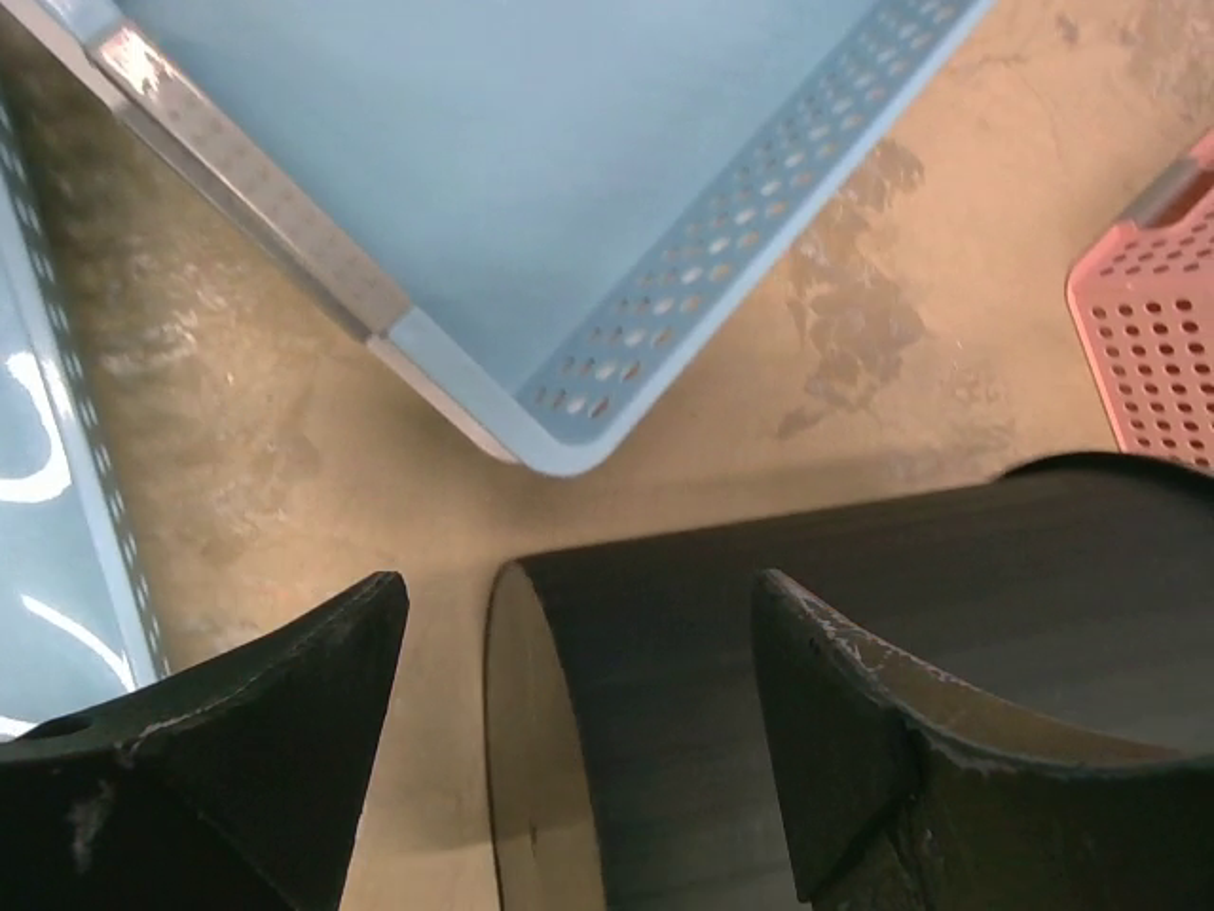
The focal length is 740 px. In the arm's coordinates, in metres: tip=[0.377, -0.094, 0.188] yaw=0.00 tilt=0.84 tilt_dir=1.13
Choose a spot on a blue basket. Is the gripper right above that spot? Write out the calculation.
Blue basket: at (533, 194)
Where the gripper would land: (410, 489)
Error right in the image ≈ 0.046 m
Error up in the image ≈ 0.118 m
Image right, in the arm's axes = (cos(yaw), sin(yaw)) = (cos(0.00), sin(0.00)) = (1.000, 0.000)
Image up, in the arm's axes = (-sin(yaw), cos(yaw)) = (0.000, 1.000)
Move = error right · image right + error up · image up = 0.046 · (1.000, 0.000) + 0.118 · (0.000, 1.000) = (0.046, 0.118) m
New position = tip + move = (0.377, -0.094) + (0.046, 0.118) = (0.423, 0.024) m
Distance to move = √(0.046² + 0.118²) = 0.127 m
Lined up (within 0.02 m)? 0.127 ≥ 0.02, so no
